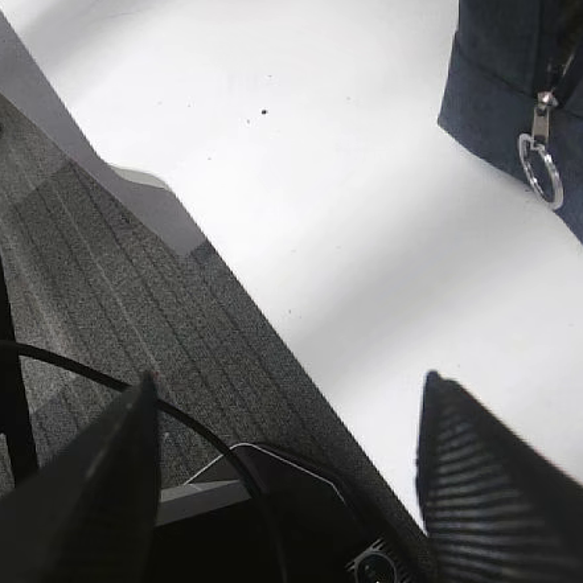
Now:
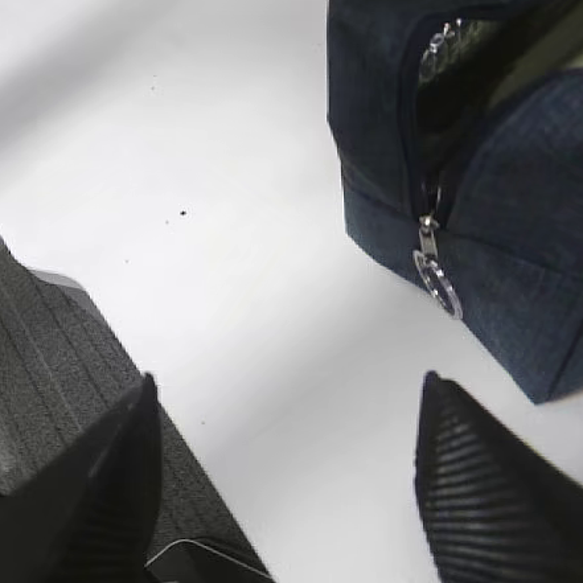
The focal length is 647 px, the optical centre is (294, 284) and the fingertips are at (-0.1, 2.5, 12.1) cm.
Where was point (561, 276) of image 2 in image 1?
out of view
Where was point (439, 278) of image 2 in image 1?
[545, 162]
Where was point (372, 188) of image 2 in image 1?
[492, 58]
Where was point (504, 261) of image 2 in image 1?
out of view
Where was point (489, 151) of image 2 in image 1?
out of view
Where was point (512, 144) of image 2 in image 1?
out of view
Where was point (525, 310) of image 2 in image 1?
out of view
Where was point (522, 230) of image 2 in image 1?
out of view
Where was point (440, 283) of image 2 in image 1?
[545, 168]
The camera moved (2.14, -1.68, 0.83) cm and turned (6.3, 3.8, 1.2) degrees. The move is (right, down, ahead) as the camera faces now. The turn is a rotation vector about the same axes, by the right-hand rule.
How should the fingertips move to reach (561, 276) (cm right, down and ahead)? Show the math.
Match in image 1: out of view, so can't triangulate
Depth ≈ 20.7 cm
Right of the camera = (x − centre x) × depth / focal length = (561 − 294) × 20.7 / 647 = 8.5 cm
Down from the camera = (y − centre y) × depth / focal length = (276 − 284) × 20.7 / 647 = -0.3 cm
From the fingertips = (right, down, depth) − fingertips = (8.5, -0.3, 20.7) − (-0.1, 2.5, 12.1) = (8.6, -2.8, 8.6) cm
Between the fingers? no
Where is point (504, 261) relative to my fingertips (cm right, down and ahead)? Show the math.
Match in image 1: out of view, so can't triangulate
Depth ≈ 21.6 cm
Right of the camera = (x − centre x) × depth / focal length = (504 − 294) × 21.6 / 647 = 7.0 cm
Down from the camera = (y − centre y) × depth / focal length = (261 − 284) × 21.6 / 647 = -0.8 cm
From the fingertips = (right, down, depth) − fingertips = (7.0, -0.8, 21.6) − (-0.1, 2.5, 12.1) = (7.1, -3.3, 9.5) cm
Between the fingers? no
